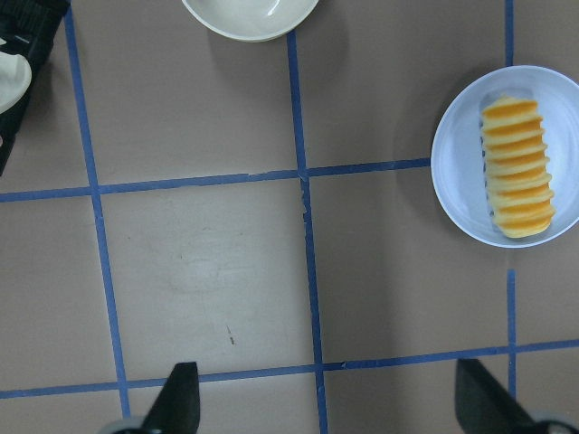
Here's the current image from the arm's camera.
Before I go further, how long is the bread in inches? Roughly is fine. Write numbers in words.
Six inches.
